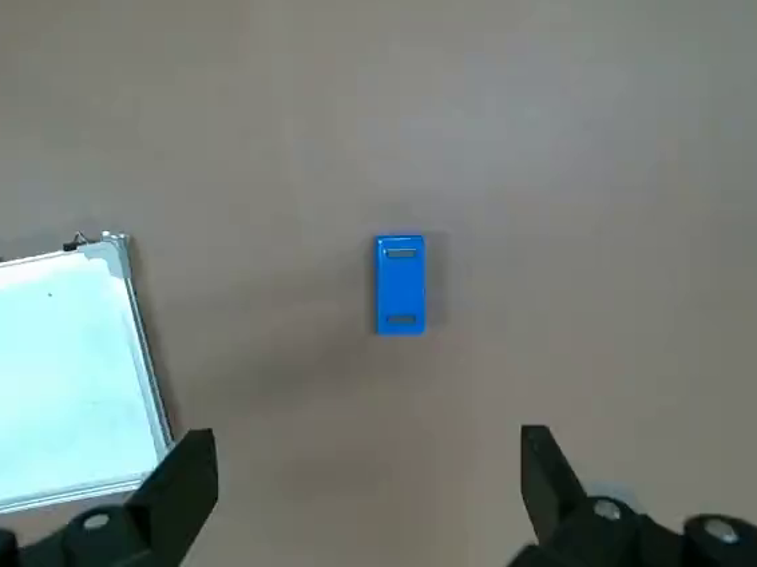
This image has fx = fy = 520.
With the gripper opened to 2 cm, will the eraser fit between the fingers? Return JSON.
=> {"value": false}
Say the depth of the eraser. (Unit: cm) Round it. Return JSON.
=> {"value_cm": 56}
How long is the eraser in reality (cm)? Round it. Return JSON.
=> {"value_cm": 11}
